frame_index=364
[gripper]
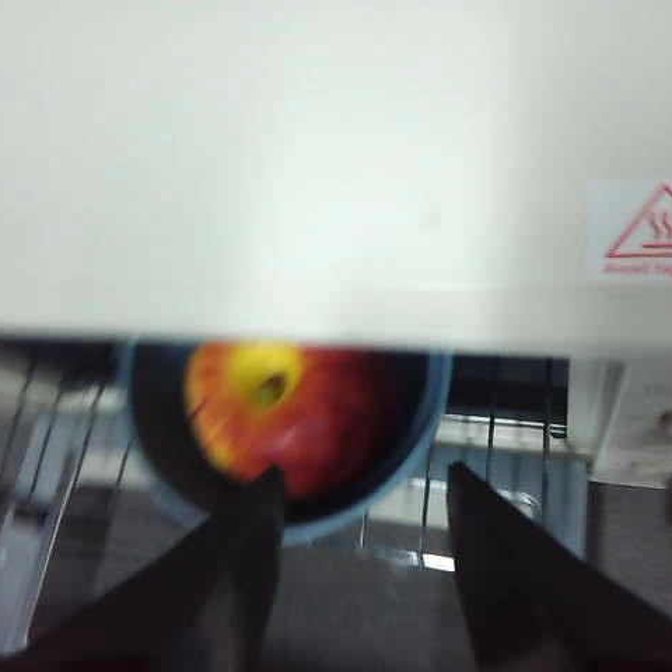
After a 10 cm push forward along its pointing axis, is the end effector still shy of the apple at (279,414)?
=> no
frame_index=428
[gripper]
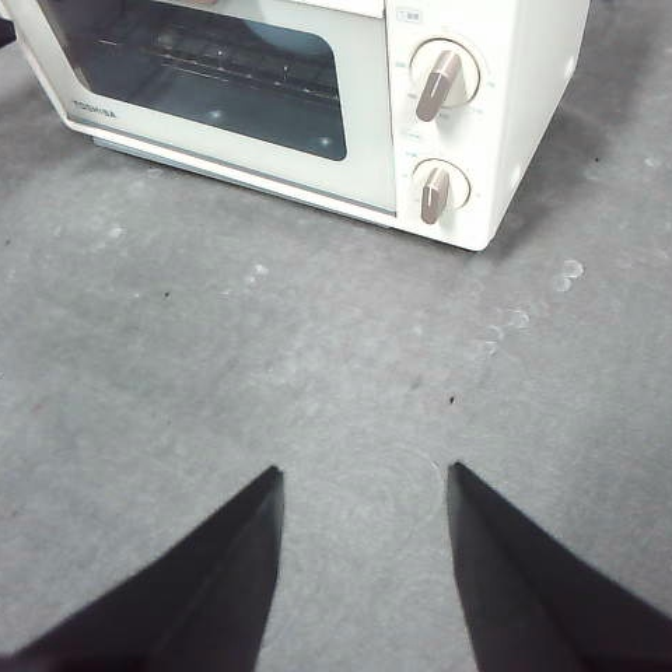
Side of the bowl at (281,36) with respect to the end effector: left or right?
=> left
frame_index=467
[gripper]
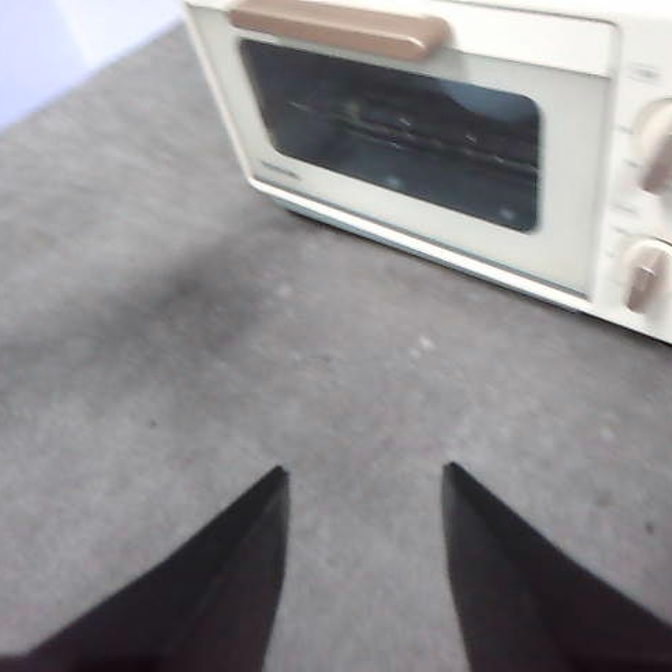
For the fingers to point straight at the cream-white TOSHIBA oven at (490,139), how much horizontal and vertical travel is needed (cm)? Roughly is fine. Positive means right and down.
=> (7, -5)
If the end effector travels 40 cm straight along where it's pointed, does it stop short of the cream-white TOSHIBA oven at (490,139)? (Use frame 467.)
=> no
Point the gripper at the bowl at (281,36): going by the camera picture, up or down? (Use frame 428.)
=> up
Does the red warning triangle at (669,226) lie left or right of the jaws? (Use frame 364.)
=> right
